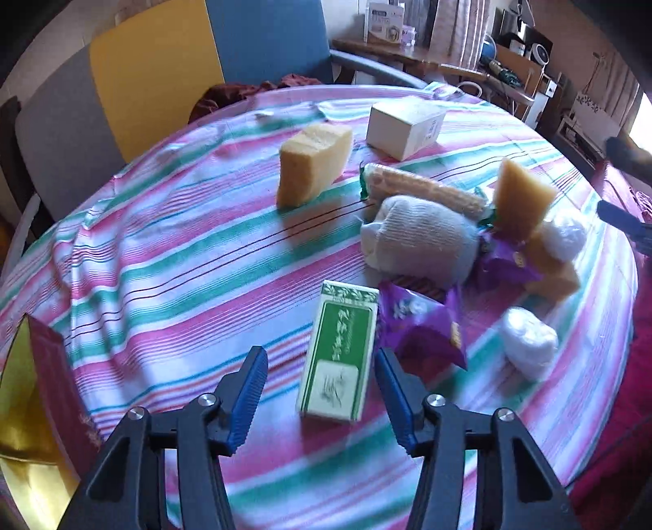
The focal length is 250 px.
From this vantage point, how far off is the point at (311, 353)?
Answer:
~11.6cm
What distance separates the point at (182, 115) from the white box at (404, 122)?
Answer:
~68.7cm
At which pixel can you see the striped tablecloth, and how far away, in cm?
Answer:
(163, 253), 17.8cm
Locate the rolled grey sock with one point.
Answer:
(420, 241)
Would you say the point at (235, 358) lies more than 11cm from where the camera is? True or false?
Answer:
true
